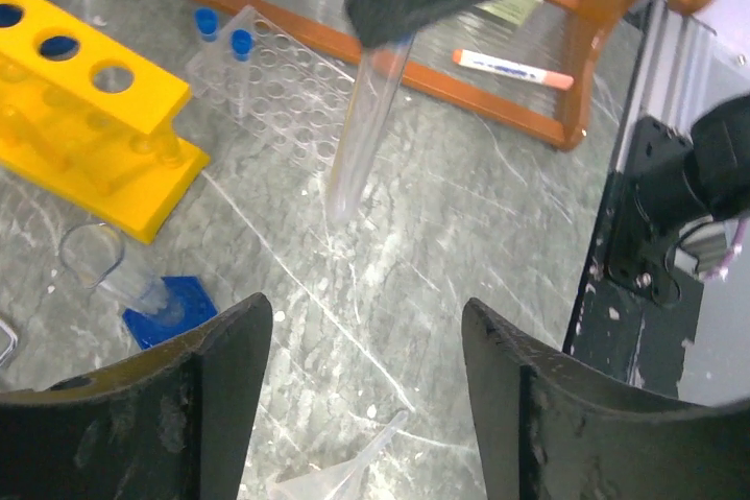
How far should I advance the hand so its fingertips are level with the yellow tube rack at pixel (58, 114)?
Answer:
18 cm
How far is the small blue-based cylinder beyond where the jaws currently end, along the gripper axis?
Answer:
3 cm
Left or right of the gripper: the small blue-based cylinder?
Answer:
Left
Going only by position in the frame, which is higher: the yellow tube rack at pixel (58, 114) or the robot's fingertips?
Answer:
The yellow tube rack at pixel (58, 114)
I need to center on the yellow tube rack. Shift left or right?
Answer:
Left
